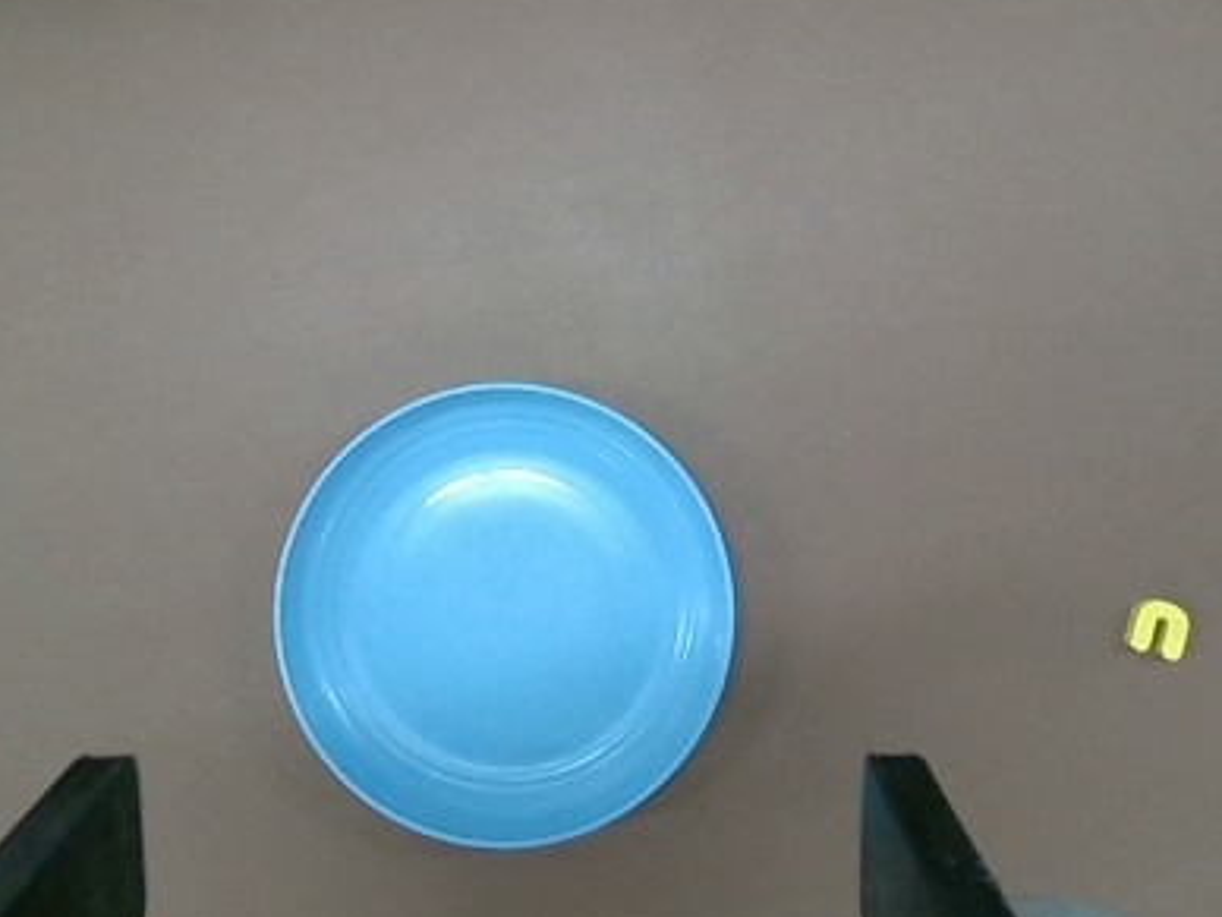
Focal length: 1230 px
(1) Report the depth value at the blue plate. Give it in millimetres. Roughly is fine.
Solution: ~541 millimetres
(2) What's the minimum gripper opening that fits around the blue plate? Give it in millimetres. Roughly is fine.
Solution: ~197 millimetres
